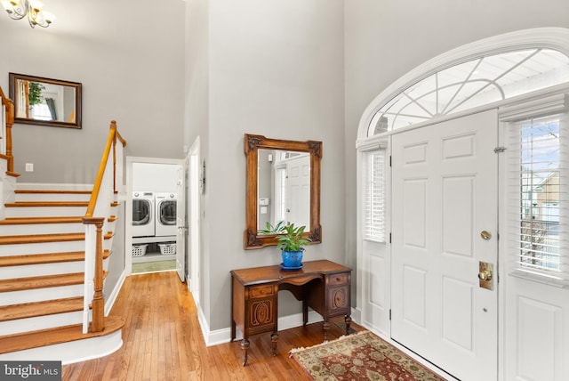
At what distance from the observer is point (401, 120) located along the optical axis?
2814mm

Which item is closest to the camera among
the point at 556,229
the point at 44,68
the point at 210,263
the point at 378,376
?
the point at 556,229

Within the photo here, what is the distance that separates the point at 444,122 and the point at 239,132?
189 centimetres

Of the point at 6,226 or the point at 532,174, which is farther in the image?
the point at 6,226

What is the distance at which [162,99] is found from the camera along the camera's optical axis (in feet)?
16.8

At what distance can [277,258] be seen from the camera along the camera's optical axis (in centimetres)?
312

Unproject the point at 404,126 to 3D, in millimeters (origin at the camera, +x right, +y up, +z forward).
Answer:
(1156, 610, 2697)

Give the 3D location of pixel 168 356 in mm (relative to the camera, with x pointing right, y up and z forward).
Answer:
(-1062, -1518, 2574)

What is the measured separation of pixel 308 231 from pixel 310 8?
8.64 feet

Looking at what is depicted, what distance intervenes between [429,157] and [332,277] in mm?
1453

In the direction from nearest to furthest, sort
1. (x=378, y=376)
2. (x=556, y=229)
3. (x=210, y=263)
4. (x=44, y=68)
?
(x=556, y=229) → (x=378, y=376) → (x=210, y=263) → (x=44, y=68)

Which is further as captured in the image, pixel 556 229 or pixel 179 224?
pixel 179 224

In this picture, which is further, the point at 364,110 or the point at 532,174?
the point at 364,110

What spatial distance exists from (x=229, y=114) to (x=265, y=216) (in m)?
1.14

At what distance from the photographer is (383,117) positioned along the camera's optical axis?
9.94 ft

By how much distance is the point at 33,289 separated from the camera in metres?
2.64

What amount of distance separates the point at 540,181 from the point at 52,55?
6338mm

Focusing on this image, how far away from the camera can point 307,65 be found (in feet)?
10.8

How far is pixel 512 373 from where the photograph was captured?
1.88m

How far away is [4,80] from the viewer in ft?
14.0

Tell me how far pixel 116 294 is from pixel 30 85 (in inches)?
138

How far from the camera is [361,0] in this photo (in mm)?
3244

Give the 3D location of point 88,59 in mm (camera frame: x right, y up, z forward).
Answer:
(-3261, 2181, 4676)
